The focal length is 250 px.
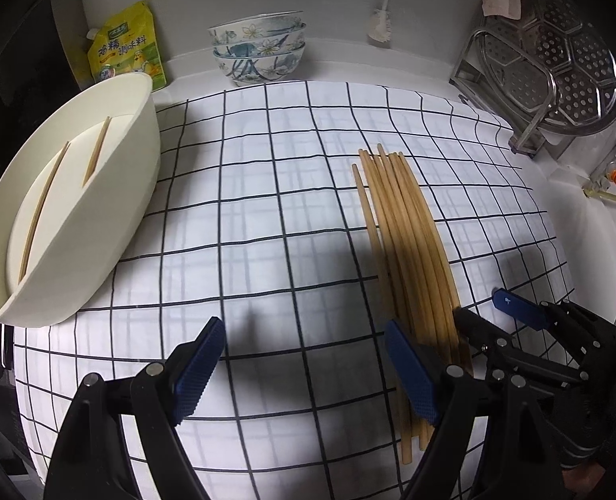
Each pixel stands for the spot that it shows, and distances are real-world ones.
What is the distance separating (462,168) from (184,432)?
351mm

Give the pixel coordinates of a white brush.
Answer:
[382, 29]

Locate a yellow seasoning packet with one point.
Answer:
(126,44)

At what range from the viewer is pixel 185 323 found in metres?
0.142

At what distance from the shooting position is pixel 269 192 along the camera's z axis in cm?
19.1

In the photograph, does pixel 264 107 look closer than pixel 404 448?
No

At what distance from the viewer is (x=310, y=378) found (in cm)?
13.4

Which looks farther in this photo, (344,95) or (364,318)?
(344,95)

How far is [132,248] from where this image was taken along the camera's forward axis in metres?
0.161

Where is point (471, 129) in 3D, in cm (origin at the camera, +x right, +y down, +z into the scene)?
(23.0, -17.0, 25.7)

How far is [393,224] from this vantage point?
0.183m

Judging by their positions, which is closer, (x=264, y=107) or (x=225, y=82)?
(x=264, y=107)

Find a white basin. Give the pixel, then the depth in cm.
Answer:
[118,188], 11.7 cm

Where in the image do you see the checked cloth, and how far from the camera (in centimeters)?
(266,188), 19.2 centimeters

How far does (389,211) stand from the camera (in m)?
0.188

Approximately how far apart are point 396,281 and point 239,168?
0.157 meters

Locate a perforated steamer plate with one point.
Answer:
(576, 88)

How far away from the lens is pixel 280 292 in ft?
0.514

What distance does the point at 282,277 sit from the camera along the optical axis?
0.529ft

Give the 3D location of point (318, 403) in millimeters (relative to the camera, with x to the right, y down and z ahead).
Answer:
(6, 93, 127)

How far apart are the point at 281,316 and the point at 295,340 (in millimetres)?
18

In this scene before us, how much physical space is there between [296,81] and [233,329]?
264 mm
